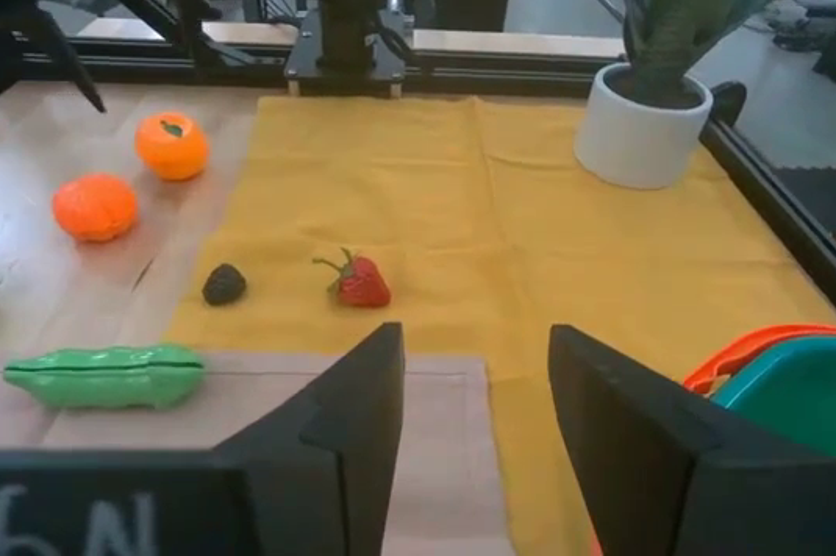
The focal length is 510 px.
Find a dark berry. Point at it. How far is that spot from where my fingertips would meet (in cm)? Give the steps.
Where the fingertips would meet: pixel (467, 359), depth ≈ 10.9 cm
Dark berry: pixel (222, 283), depth ≈ 32.3 cm
Ahead = object depth - fingertip depth = 32.3 - 10.9 = 21.4 cm
Right of the fingertips ≈ -13.4 cm
Down from the fingertips ≈ -1.2 cm
Straight-line distance = √(ahead² + right² + down²) = √(21.4² + (-13.4)² + (-1.2)²) = 25.3 cm
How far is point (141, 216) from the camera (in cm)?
38.7
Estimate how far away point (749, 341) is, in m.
0.218
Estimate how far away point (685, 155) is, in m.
0.435
